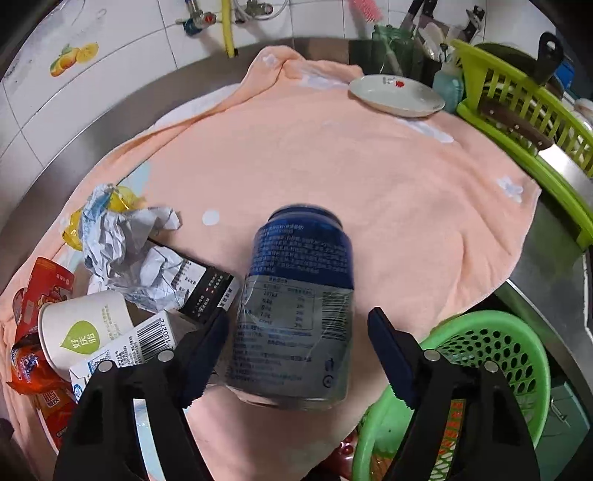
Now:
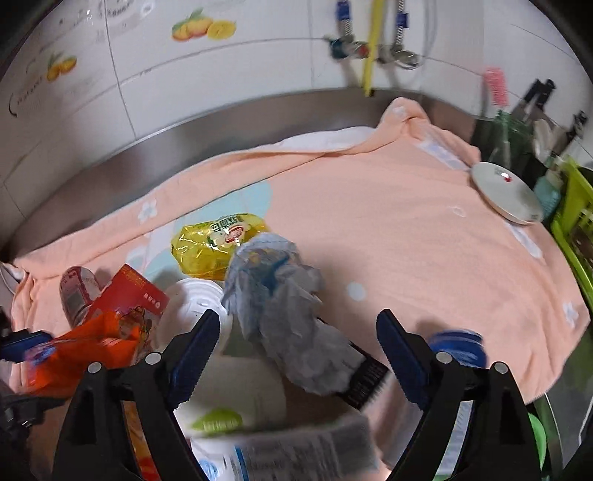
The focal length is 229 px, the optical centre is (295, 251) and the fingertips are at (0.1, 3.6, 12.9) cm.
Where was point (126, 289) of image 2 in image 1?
[43, 276]
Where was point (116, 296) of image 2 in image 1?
[38, 284]
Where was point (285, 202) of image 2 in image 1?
[160, 170]
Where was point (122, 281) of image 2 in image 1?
[39, 271]
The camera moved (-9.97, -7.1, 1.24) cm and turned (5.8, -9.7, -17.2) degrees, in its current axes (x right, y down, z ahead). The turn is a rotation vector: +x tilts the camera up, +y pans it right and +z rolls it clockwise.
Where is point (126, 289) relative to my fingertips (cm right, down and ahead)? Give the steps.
Same point in image 1: (43, 276)
Lens distortion: too large to triangulate
Estimated depth: about 15.0 cm
Right of the camera: about -14.0 cm
Down from the camera: about 3.2 cm
From the fingertips = (right, down, depth) - fingertips = (-14.0, 3.2, 15.0) - (0.1, 3.6, 12.9) = (-14.1, -0.4, 2.1) cm
Would closing now pinch that exact spot? no
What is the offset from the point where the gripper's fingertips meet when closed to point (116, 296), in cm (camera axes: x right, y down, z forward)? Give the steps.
Same point in image 1: (38, 284)
Lens distortion: too large to triangulate
Estimated depth: about 14.2 cm
Right of the camera: about -14.6 cm
Down from the camera: about 3.6 cm
From the fingertips = (right, down, depth) - fingertips = (-14.6, 3.6, 14.2) - (0.1, 3.6, 12.9) = (-14.7, 0.0, 1.3) cm
Would closing now pinch that exact spot? no
